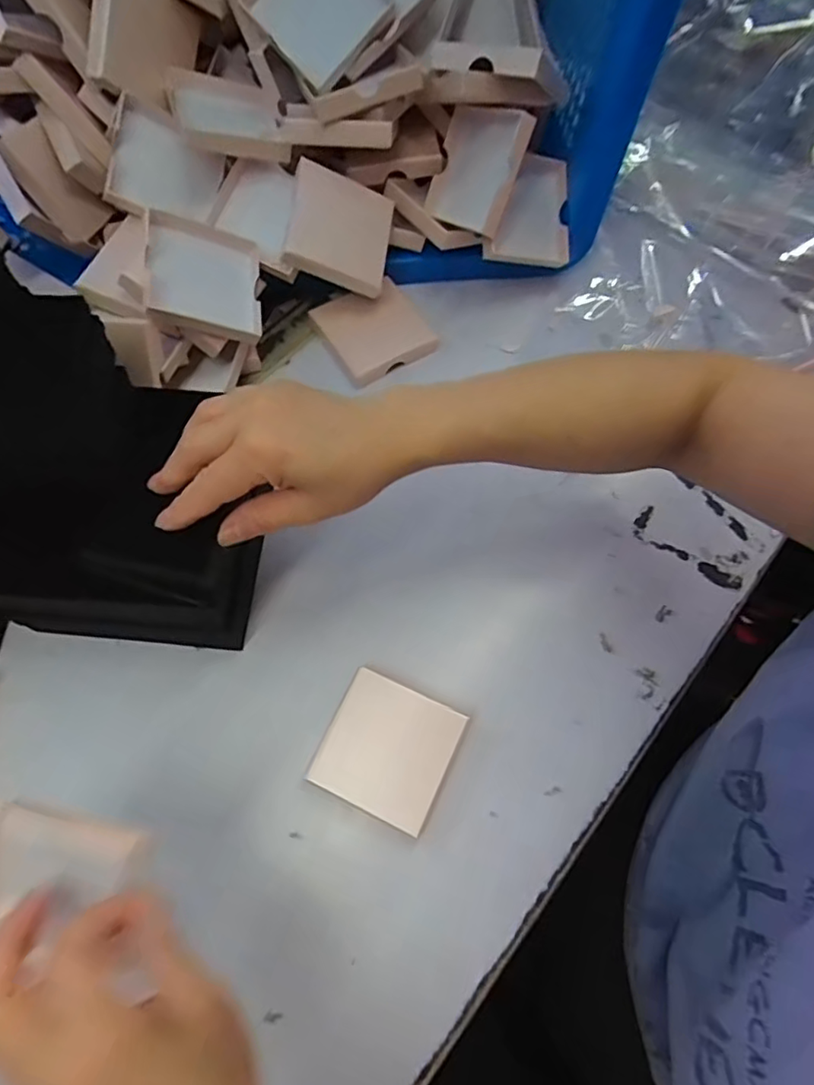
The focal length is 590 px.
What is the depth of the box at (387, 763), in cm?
37.7
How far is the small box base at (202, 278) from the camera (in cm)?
42.8
